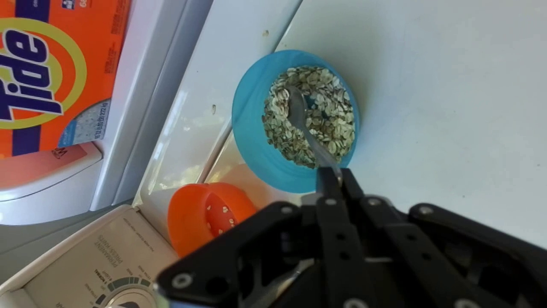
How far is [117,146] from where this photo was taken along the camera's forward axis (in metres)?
0.48

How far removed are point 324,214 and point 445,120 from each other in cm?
17.8

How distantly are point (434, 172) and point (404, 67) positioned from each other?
0.291 ft

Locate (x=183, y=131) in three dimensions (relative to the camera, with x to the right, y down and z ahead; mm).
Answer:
(-117, -31, 396)

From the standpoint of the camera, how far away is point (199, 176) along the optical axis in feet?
1.32

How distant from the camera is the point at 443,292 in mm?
73

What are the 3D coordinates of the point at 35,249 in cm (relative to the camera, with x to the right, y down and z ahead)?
(-48.4, 18.9, 63.3)

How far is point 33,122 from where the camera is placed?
38.2 cm

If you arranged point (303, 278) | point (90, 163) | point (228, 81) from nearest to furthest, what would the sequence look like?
point (303, 278) < point (228, 81) < point (90, 163)

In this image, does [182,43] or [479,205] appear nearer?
[479,205]

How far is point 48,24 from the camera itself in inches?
13.10

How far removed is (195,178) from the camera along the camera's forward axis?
40.7 centimetres

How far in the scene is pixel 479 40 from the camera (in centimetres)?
22.3

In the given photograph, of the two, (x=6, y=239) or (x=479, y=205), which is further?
(x=6, y=239)

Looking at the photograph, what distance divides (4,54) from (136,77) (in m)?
0.13

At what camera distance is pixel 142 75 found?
421 millimetres

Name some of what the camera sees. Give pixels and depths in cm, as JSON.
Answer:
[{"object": "silver spoon", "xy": [300, 121], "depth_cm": 27.1}, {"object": "orange bowl", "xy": [186, 218], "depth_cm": 39.1}]

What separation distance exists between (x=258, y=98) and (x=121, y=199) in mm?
432
